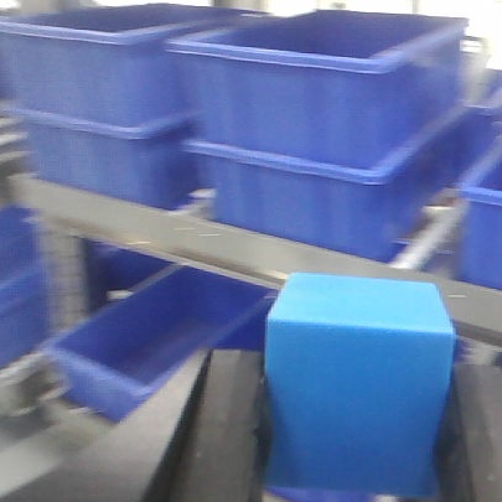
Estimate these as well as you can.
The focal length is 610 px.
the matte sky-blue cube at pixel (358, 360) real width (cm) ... 3.2
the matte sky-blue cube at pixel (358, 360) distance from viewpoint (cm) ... 10.7
